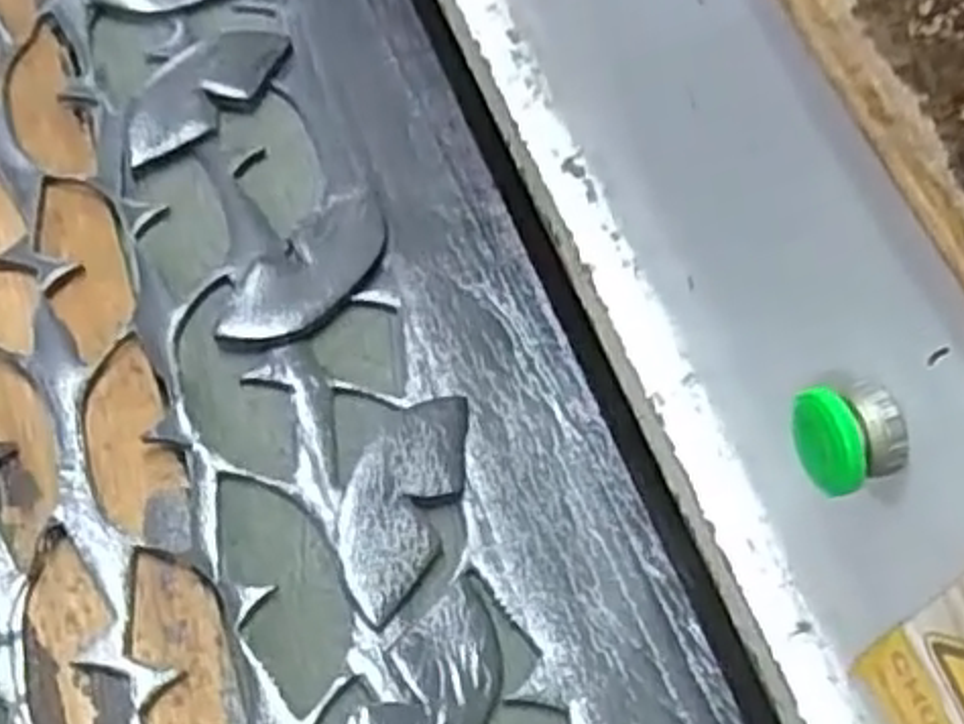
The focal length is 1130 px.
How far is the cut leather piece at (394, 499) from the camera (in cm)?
61.3
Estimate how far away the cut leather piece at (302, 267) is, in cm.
68.5
